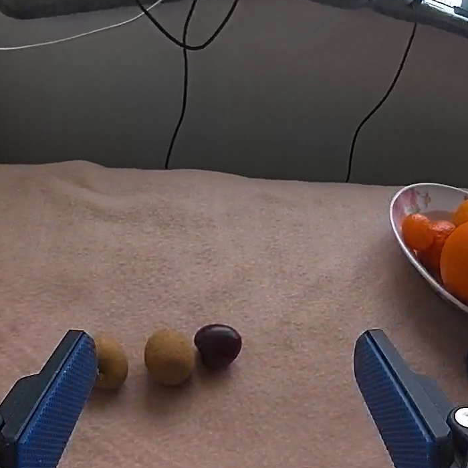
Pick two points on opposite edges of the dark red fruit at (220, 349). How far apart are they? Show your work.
True size ≈ 2.4 cm
Endpoints: (212, 323), (226, 367)
Size in pixels = sqrt((226 - 212)^2 + (367 - 323)^2) = 46 px
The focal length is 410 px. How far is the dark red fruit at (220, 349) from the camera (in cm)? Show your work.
Depth = focal length * true size / size in pixels = 410 * 2.4 / 46 = 21.4 cm
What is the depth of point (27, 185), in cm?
30.9
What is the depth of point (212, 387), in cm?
20.4
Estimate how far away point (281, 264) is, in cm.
28.5
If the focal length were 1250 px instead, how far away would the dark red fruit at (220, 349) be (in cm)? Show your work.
Depth = focal length * true size / size in pixels = 1250 * 2.4 / 46 = 65.2 cm
